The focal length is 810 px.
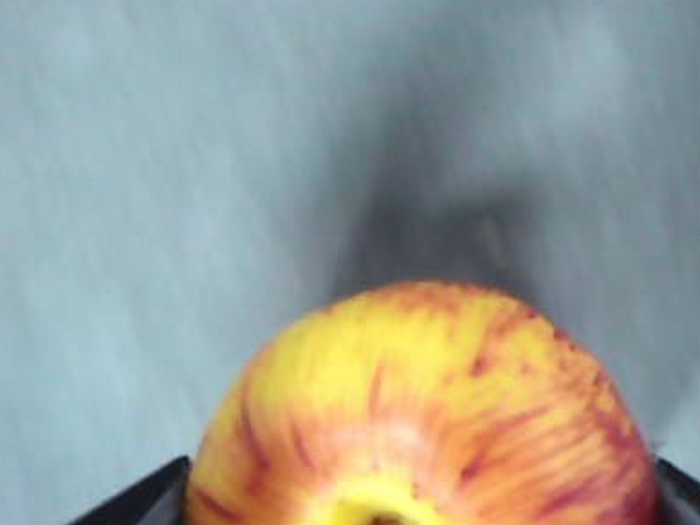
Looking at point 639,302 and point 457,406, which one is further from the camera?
point 639,302

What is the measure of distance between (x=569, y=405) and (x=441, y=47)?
86 millimetres

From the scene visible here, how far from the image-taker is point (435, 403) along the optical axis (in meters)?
0.098

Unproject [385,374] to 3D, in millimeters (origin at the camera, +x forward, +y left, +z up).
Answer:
(101, -4, -14)

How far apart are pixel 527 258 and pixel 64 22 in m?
0.103

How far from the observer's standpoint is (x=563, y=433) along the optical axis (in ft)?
0.321

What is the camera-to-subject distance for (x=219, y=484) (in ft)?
0.354

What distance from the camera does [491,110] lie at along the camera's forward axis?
161 millimetres

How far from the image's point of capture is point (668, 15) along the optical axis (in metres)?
0.156

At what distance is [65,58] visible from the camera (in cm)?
17.0

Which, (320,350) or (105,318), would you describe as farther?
(105,318)

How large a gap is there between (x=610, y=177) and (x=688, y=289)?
27 mm

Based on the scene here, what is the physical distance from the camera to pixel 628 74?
6.19 inches

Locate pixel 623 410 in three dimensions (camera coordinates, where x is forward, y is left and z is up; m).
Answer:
(0.108, -0.037, -0.020)

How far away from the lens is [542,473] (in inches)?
3.78

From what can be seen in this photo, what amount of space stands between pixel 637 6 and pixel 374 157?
0.058 meters

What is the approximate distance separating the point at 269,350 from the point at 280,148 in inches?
2.47

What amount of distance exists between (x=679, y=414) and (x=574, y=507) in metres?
0.075

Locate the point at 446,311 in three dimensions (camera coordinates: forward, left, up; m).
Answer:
(0.107, -0.013, -0.006)

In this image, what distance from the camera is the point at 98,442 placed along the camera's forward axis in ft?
0.570

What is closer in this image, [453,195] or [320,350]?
[320,350]
